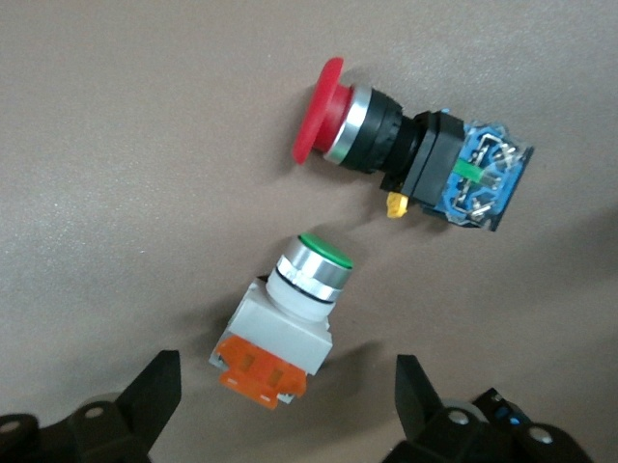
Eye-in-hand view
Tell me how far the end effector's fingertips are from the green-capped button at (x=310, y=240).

0.07 m

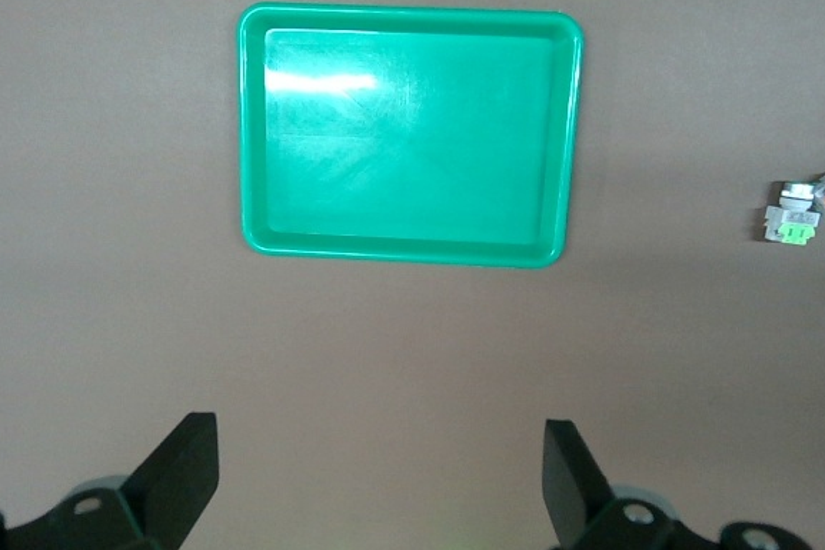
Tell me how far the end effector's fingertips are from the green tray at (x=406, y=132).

0.45 m

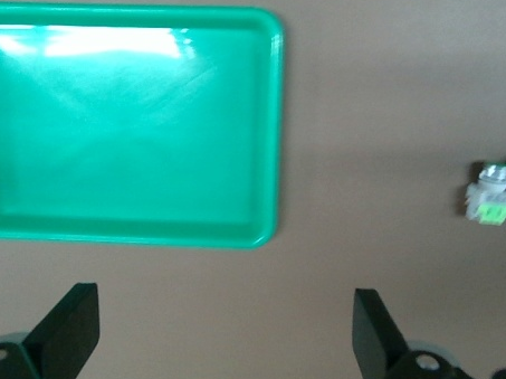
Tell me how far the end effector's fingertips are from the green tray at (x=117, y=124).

0.35 m

